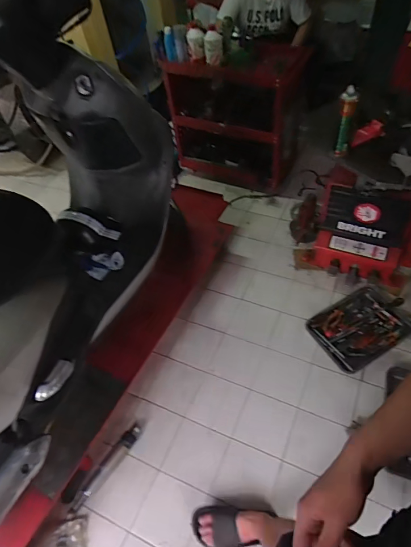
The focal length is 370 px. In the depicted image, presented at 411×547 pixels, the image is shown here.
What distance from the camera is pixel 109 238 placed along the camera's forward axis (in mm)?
1382

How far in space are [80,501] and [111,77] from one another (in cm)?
139.3

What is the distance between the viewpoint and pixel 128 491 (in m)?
1.362

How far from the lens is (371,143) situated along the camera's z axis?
1.323 meters

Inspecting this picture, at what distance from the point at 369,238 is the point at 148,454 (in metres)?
1.296

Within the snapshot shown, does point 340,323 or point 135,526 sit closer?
point 135,526

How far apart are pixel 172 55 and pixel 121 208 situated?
978 mm

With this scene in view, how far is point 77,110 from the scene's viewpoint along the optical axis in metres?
1.084

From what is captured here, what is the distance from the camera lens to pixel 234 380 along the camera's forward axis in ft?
5.215

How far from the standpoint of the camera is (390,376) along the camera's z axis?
1.487m

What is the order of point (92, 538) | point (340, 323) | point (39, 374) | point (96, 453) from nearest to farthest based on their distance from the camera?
point (39, 374) → point (92, 538) → point (96, 453) → point (340, 323)

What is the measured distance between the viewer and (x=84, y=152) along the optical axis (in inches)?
49.20

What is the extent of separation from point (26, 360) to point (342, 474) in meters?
0.810

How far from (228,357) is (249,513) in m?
0.618

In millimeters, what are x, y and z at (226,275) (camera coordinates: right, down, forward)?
(114, 8, 1979)

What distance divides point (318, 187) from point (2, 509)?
2206 mm

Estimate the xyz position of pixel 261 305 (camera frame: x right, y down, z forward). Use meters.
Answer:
(0.281, 0.158, 1.830)

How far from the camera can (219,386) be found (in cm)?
158.0

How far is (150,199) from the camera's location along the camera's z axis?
1480 millimetres

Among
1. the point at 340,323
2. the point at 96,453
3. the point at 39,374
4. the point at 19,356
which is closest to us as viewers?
the point at 19,356

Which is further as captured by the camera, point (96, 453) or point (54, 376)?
point (96, 453)

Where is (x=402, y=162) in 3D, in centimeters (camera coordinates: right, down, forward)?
(66.2, -37.5, 120.5)

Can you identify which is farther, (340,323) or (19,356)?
(340,323)
